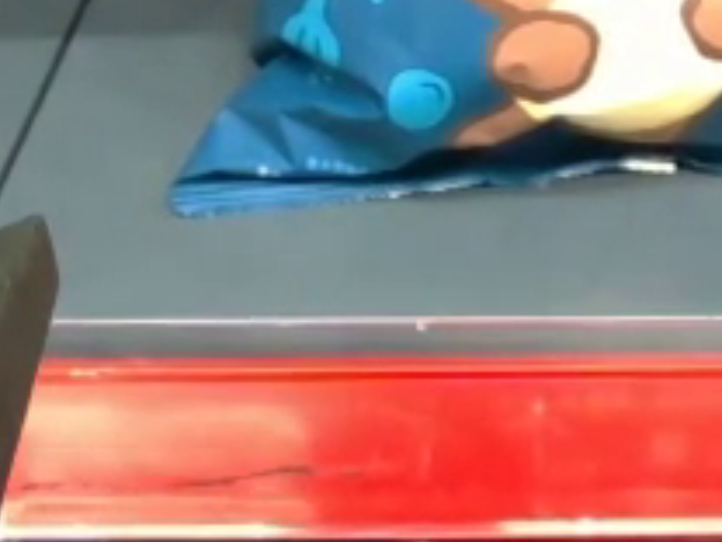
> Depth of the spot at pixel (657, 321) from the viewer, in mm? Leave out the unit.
235
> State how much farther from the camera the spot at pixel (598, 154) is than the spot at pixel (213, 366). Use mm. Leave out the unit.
36
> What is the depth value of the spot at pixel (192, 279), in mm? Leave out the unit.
255
